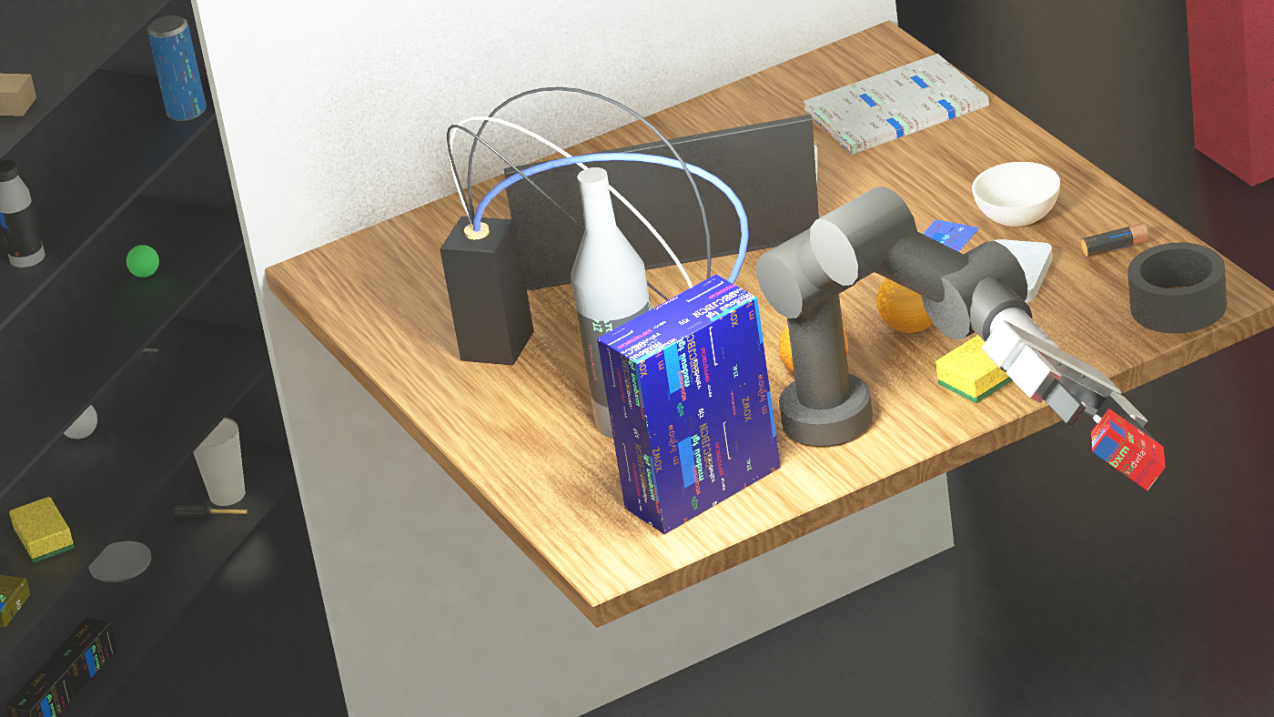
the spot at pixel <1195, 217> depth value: 5.82 meters.
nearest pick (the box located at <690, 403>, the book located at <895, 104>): The box.
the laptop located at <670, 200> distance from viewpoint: 4.31 meters.
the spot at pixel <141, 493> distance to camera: 5.22 meters.
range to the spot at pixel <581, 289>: 4.05 meters.
